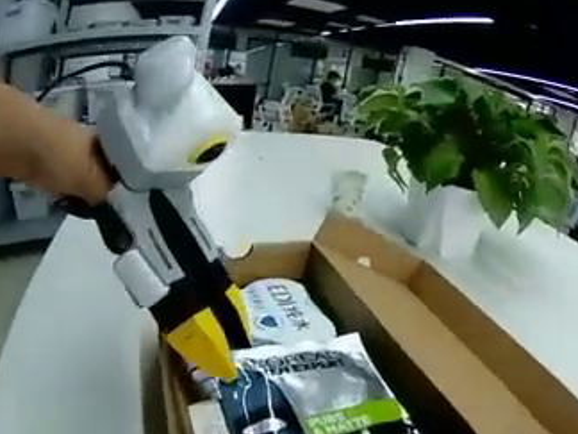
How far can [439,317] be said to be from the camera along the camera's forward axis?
0.382m

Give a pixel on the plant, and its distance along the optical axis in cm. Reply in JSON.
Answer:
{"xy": [484, 150], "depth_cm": 49.5}

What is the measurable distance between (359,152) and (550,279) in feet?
3.150

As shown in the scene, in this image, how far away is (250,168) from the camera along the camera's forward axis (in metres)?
0.988

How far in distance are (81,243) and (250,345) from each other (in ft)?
1.333

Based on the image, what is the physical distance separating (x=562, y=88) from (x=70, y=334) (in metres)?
6.397

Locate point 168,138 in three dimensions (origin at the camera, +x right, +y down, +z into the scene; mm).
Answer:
(-67, -44, 197)

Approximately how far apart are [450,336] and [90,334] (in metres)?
0.378

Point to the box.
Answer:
[484, 392]

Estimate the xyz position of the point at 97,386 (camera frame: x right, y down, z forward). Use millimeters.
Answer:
(-180, 136, 280)

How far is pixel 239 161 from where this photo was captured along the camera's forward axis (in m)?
1.053

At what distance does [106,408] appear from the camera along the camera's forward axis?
0.851ft

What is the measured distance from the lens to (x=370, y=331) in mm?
267

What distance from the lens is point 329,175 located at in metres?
1.005

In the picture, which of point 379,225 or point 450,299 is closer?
point 450,299

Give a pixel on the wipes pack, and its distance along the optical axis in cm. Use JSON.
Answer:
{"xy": [279, 311], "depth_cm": 30.2}

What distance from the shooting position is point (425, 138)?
1.799ft

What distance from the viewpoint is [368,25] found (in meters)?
5.767

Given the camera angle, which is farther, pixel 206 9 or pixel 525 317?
pixel 206 9

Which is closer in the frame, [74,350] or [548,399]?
[548,399]
